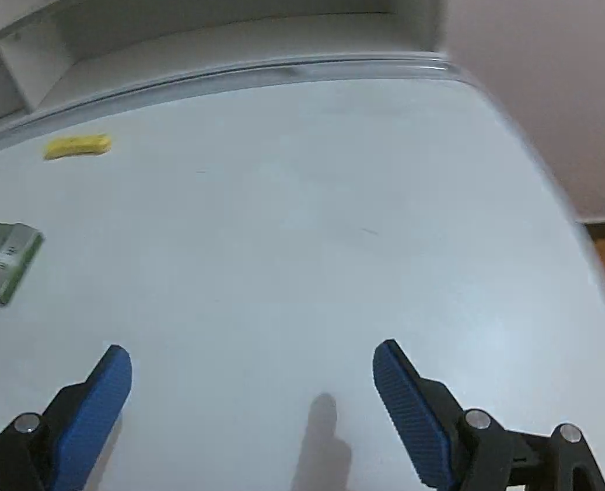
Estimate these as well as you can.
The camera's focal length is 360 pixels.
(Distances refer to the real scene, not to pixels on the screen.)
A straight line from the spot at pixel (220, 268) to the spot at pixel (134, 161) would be 5.1in long.
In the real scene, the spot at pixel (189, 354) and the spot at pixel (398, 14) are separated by 17.1in, point to point.
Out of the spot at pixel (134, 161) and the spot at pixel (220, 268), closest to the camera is the spot at pixel (220, 268).
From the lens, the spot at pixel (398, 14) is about 14.4in away.
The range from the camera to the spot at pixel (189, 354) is 6.3in.
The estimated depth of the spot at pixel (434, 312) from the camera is 6.6in.
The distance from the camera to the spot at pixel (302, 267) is 7.4in.
